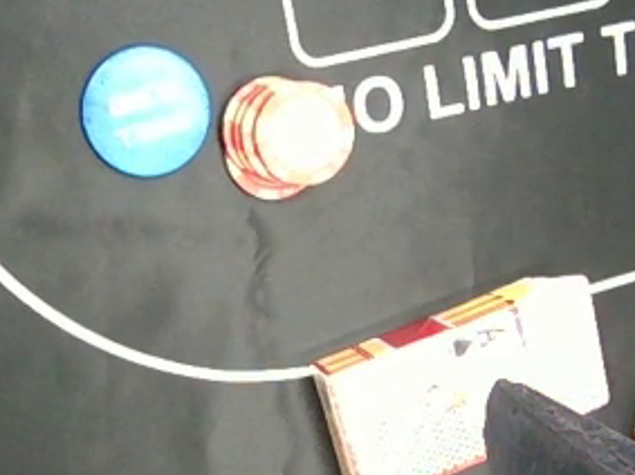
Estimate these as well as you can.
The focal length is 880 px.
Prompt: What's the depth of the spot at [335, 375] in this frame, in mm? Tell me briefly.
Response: Along the camera's viewing axis, the spot at [335, 375] is 359 millimeters out.

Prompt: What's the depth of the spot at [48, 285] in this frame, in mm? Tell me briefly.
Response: Along the camera's viewing axis, the spot at [48, 285] is 333 millimeters out.

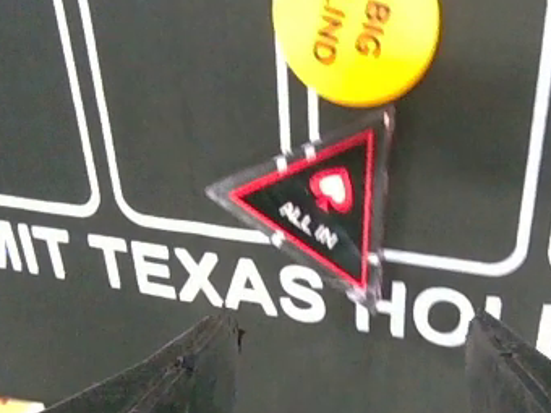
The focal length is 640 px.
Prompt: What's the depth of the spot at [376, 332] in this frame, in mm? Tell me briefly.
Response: Along the camera's viewing axis, the spot at [376, 332] is 228 millimeters out.

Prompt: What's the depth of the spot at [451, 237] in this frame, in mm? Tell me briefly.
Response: Along the camera's viewing axis, the spot at [451, 237] is 201 millimeters out.

